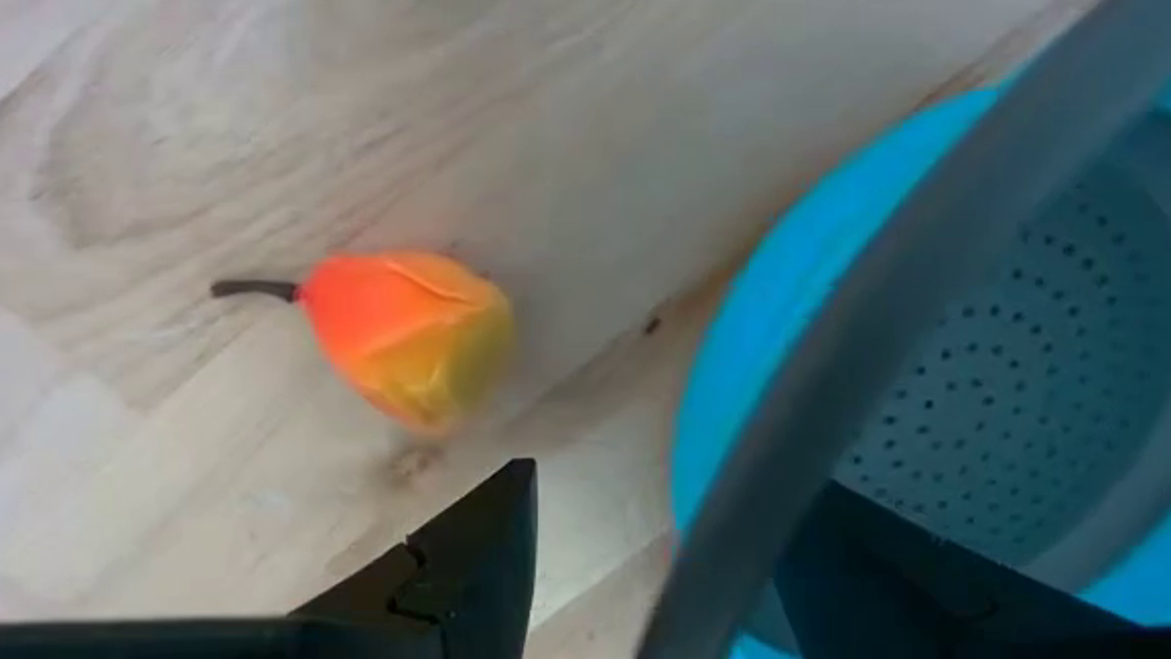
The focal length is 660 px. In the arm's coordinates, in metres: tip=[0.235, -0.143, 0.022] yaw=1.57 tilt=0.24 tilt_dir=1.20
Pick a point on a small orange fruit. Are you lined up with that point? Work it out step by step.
Small orange fruit: at (406, 341)
Where the gripper would land: (593, 385)
Offset right in the image ~ -0.036 m
Offset up in the image ~ 0.024 m
Image right, in the arm's axes = (cos(yaw), sin(yaw)) = (cos(1.57), sin(1.57)) = (0.001, 1.000)
Image up, in the arm's axes = (-sin(yaw), cos(yaw)) = (-1.000, 0.001)
Move = offset right * image right + offset up * image up = -0.036 * (0.001, 1.000) + 0.024 * (-1.000, 0.001) = (-0.024, -0.036) m
Goal = tip + move = (0.235, -0.143) + (-0.024, -0.036) = (0.211, -0.179) m
Distance to move = sqrt((-0.024)**2 + (-0.036)**2) = 0.043 m
Lined up (within 0.02 m)? 0.043 >= 0.02, so no
